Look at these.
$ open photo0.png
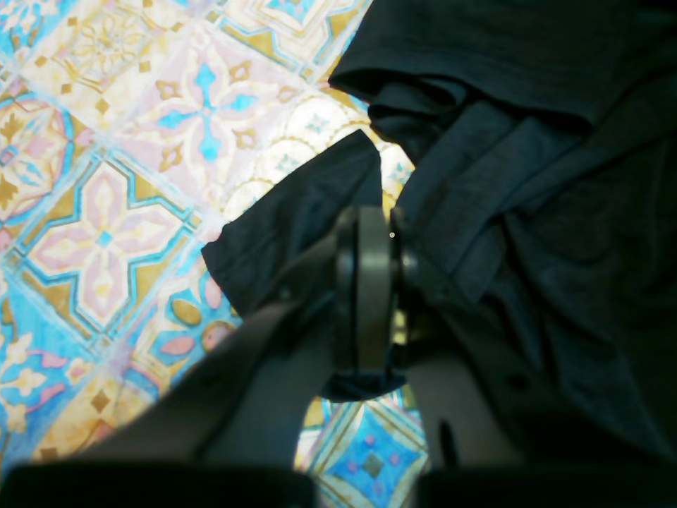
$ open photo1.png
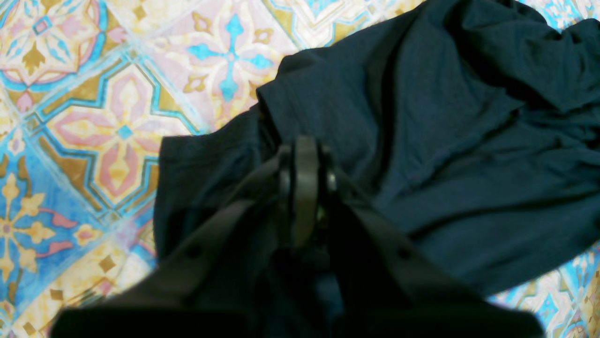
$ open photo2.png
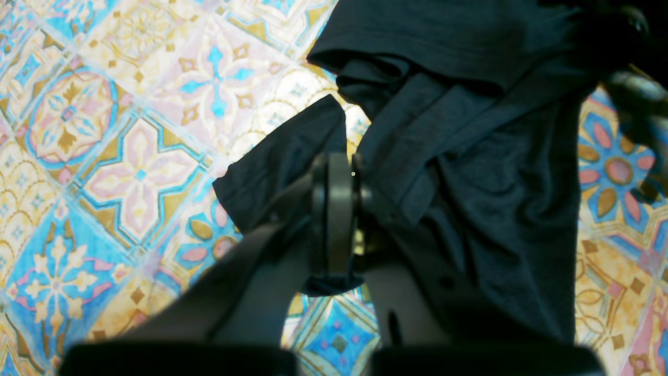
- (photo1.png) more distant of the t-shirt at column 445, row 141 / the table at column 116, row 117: t-shirt
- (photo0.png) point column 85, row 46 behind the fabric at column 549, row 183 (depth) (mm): 99
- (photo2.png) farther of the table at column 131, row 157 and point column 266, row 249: table at column 131, row 157
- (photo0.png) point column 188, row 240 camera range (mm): 207
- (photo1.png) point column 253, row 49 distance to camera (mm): 186
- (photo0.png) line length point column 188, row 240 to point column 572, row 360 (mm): 189
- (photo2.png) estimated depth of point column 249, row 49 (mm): 223
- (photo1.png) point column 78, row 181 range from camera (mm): 155
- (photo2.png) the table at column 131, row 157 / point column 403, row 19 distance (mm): 220
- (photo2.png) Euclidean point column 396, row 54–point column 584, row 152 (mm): 130
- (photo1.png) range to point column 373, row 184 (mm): 176
